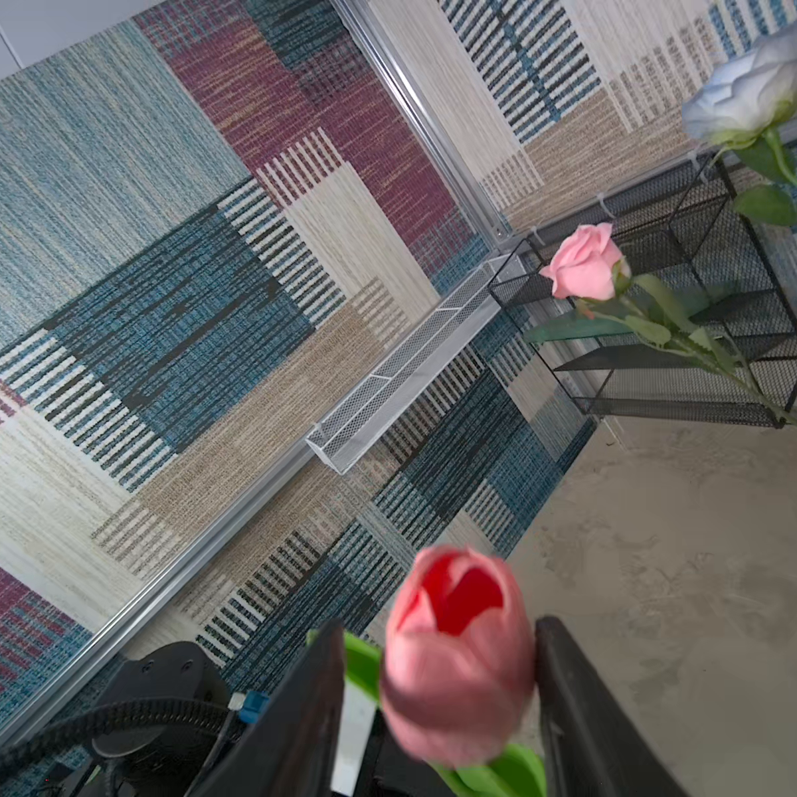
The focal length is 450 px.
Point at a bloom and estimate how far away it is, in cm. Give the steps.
Position in the image: (459, 659)
Endpoints: (385, 648), (534, 666)
Apparent size = sqrt((534 - 385)^2 + (666 - 648)^2) = 150 px
True size ≈ 3.0 cm
Depth = focal length * true size / apparent size = 450 * 3.0 / 150 = 9.0 cm
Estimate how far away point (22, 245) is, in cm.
53.4
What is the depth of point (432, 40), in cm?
66.1
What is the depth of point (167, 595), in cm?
59.2
